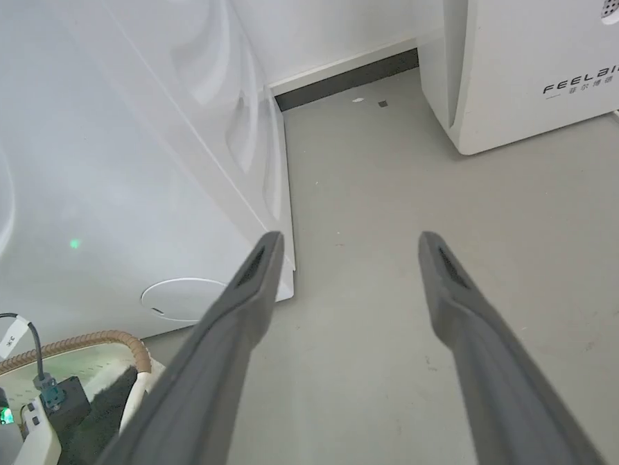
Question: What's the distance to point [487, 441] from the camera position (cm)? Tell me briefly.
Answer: Close to 6.3 cm.

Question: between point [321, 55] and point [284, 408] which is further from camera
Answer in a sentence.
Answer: I'd go with point [321, 55].

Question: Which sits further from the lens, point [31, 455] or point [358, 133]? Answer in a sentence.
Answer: Point [358, 133] sits farther back.

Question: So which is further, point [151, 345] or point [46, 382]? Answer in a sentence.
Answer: My answer is point [151, 345].

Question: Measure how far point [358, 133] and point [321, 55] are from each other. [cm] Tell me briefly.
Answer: ~19.9 cm

